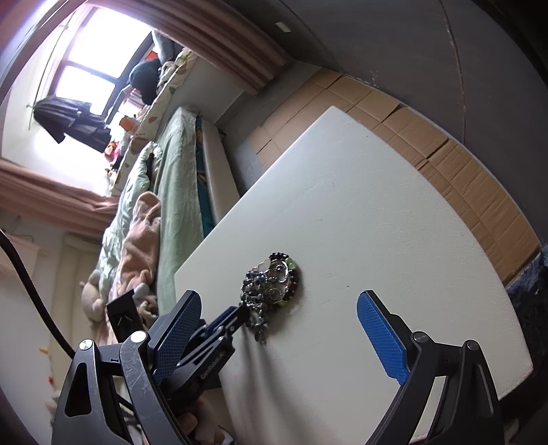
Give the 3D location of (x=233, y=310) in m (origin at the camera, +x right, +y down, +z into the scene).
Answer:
(-0.050, 0.087, 0.228)

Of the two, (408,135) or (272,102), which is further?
(272,102)

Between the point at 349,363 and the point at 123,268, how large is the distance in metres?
0.641

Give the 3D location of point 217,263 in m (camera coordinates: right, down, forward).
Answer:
(-0.092, 0.044, 0.315)

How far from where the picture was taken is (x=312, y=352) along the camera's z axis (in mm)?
176

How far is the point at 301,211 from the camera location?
231 mm

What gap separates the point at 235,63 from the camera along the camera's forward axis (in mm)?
1043

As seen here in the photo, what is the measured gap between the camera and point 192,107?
1313 millimetres

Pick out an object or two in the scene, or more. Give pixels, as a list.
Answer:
- box (123, 313)

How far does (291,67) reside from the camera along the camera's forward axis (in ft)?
3.923

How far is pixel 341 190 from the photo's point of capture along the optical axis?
0.201 metres

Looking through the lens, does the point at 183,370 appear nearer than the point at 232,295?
Yes

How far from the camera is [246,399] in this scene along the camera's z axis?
0.205 m

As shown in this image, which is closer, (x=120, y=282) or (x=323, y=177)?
(x=323, y=177)

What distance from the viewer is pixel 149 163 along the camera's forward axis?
834 millimetres

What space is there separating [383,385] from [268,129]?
4.144ft

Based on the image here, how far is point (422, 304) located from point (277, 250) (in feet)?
0.532

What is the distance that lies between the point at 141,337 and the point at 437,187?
691 mm
